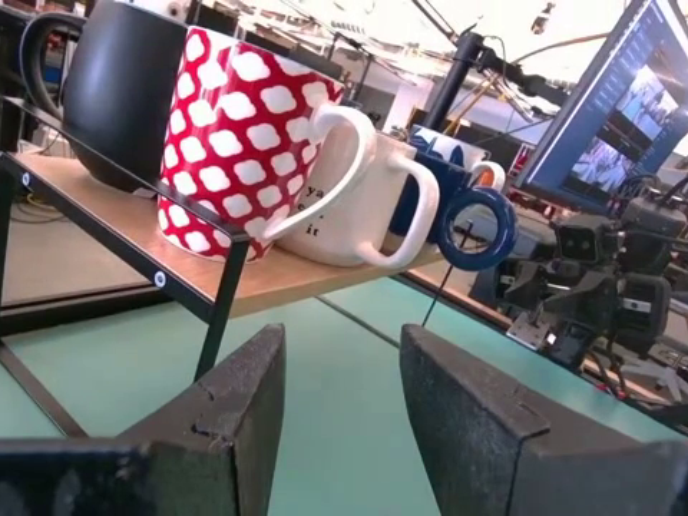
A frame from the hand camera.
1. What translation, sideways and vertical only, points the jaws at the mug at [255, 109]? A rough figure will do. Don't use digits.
Left three centimetres, then up five centimetres
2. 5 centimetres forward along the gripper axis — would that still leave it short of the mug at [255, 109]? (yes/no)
Yes
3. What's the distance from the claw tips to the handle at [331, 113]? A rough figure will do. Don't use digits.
Fourteen centimetres
